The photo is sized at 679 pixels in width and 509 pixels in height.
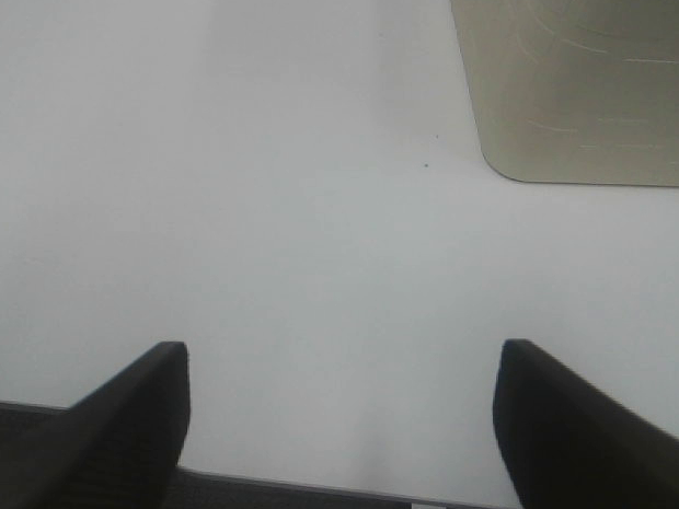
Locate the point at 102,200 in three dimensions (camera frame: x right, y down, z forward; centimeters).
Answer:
(-16.9, -3.8, 39.3)

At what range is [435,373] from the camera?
340 millimetres

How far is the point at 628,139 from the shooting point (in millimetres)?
378

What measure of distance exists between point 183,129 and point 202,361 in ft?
0.636

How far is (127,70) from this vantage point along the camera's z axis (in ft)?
1.517

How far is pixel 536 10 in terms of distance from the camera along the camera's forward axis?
319mm

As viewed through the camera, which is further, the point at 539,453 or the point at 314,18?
the point at 314,18

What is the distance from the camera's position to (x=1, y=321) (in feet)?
1.127

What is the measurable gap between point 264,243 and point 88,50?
0.252 meters

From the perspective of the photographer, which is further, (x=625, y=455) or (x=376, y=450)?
(x=376, y=450)

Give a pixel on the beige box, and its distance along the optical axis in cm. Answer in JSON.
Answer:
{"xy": [583, 82], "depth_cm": 33.3}

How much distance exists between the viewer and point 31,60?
1.517ft

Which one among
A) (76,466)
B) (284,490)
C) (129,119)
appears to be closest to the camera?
(76,466)

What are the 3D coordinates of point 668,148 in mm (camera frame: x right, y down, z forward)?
(231, -75, 385)

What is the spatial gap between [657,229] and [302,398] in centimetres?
28.8

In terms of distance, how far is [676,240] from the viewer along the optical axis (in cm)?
40.3

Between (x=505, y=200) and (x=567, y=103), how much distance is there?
8.8 cm

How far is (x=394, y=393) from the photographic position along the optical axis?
0.332m
